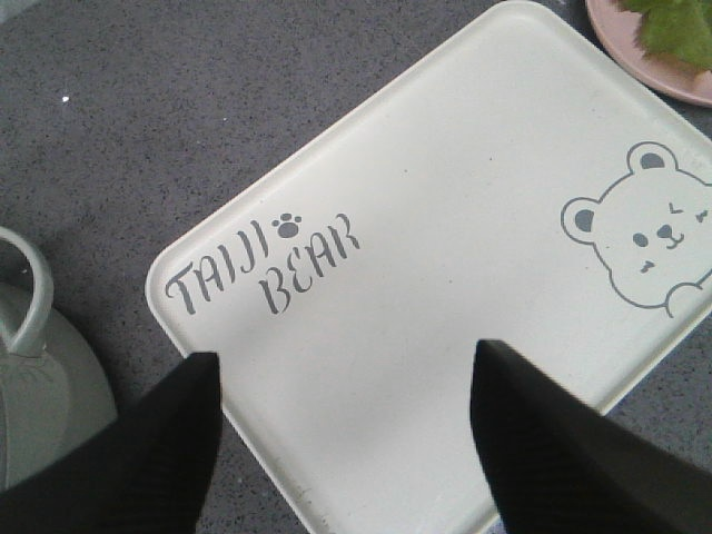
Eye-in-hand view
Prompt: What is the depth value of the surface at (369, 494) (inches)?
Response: 13.1 in

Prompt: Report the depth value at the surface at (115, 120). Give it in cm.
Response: 43.6 cm

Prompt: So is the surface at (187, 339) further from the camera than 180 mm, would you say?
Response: Yep

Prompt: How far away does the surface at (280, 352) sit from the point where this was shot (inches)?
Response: 14.4 in

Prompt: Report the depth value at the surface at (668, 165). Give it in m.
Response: 0.398 m

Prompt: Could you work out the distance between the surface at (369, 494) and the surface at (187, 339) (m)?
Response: 0.153 m

